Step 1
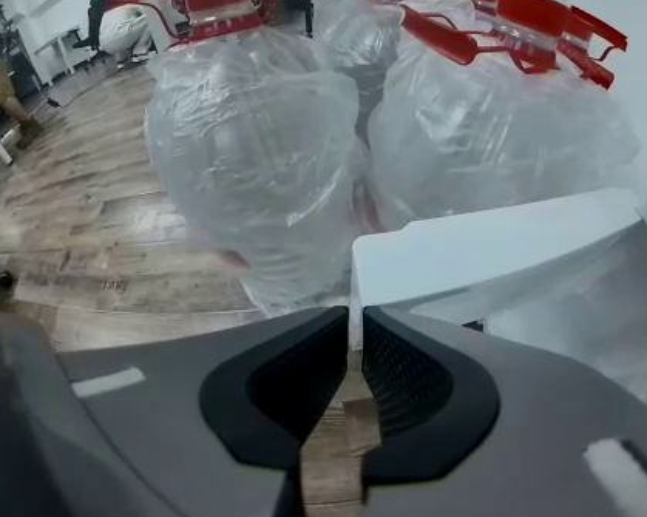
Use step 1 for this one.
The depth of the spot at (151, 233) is 63.1 cm.
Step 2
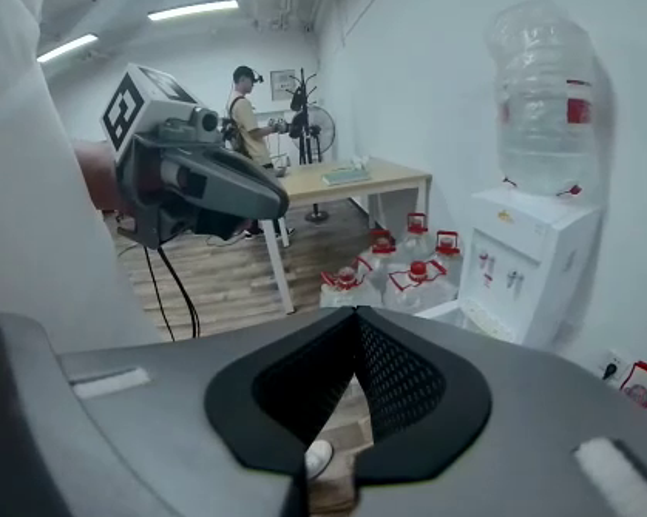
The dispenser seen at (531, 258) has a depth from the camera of 45.6 cm.
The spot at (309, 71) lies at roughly 356.9 cm from the camera.
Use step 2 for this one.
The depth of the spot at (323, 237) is 239.8 cm.
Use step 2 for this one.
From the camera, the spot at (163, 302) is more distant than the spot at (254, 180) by 154.2 cm.
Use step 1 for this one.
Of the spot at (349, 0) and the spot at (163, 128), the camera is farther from the spot at (349, 0).
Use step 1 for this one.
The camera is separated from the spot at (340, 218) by 28.3 cm.
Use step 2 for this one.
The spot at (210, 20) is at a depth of 265.5 cm.
